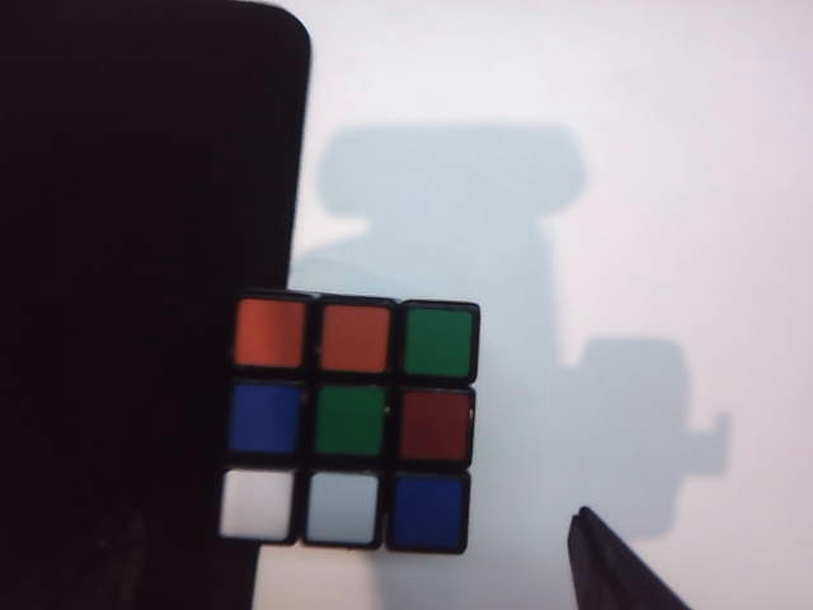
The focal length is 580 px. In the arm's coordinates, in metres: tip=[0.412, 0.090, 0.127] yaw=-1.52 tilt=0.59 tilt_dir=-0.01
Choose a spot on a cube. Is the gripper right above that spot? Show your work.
Cube: at (343, 517)
Where the gripper would land: (368, 476)
Error right in the picture ≈ -0.006 m
Error up in the picture ≈ -0.010 m
Picture right, in the arm's axes = (cos(yaw), sin(yaw)) = (cos(-1.52), sin(-1.52)) = (0.051, -0.999)
Picture up, in the arm's axes = (-sin(yaw), cos(yaw)) = (0.999, 0.051)
Move = error right * picture right + error up * picture up = -0.006 * (0.051, -0.999) + (-0.010) * (0.999, 0.051) = (-0.010, 0.005) m
New position = tip + move = (0.412, 0.090) + (-0.010, 0.005) = (0.402, 0.095) m
Length of the move = sqrt((-0.010)^2 + 0.005^2) = 0.011 m
Lined up (within 0.02 m)? 0.011 < 0.02, so yes
